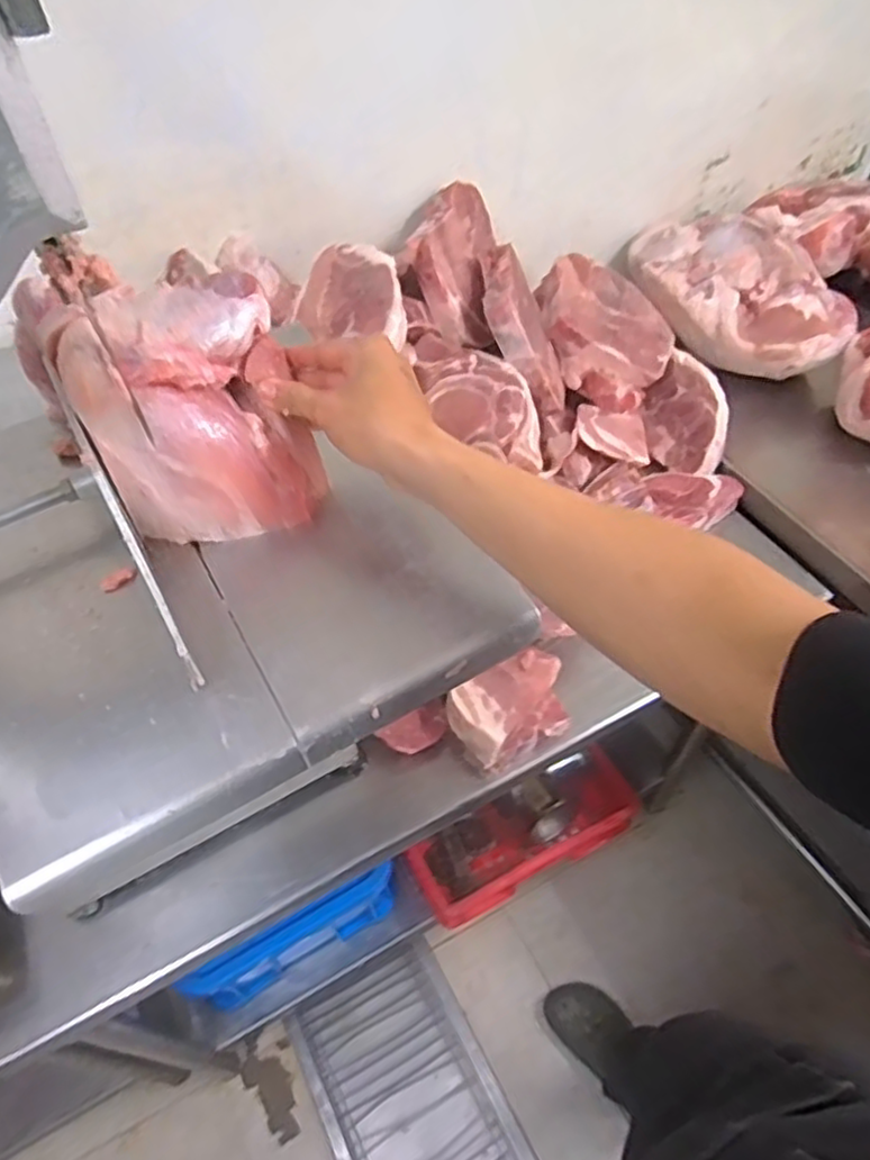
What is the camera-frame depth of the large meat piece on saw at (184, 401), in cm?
54.0
